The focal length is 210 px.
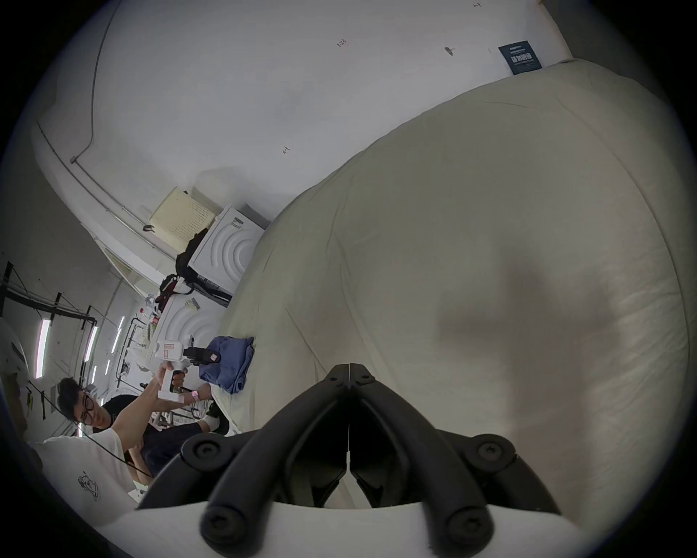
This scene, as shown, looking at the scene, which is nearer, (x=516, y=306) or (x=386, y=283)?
(x=516, y=306)

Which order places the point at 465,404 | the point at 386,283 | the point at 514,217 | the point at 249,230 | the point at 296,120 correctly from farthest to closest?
1. the point at 249,230
2. the point at 296,120
3. the point at 386,283
4. the point at 514,217
5. the point at 465,404

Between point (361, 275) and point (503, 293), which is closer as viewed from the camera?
point (503, 293)

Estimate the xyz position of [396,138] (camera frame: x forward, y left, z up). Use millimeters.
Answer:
(632, -178, 517)

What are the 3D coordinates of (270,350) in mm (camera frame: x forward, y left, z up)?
(455, 187, -170)

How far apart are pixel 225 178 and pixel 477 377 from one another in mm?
1724

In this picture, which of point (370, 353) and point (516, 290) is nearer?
point (516, 290)

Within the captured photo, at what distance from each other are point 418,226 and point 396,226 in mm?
49

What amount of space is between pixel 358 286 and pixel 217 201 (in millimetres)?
1732

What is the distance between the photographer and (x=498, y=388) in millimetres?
138

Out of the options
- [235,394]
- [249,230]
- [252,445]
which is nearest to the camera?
[252,445]

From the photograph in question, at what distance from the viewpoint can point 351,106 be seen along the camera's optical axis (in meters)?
0.751

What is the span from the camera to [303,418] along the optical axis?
0.062 meters

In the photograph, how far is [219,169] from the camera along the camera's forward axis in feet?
3.823

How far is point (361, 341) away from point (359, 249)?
19.0cm

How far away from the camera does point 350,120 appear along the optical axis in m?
0.814

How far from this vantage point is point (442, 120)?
0.476 metres

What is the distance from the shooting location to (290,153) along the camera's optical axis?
103.3cm

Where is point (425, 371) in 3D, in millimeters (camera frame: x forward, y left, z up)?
(198, -83, -100)

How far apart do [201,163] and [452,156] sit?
1.643 meters

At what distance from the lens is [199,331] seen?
97.2cm

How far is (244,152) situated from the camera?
3.410 ft

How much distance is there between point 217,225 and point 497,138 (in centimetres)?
151.9
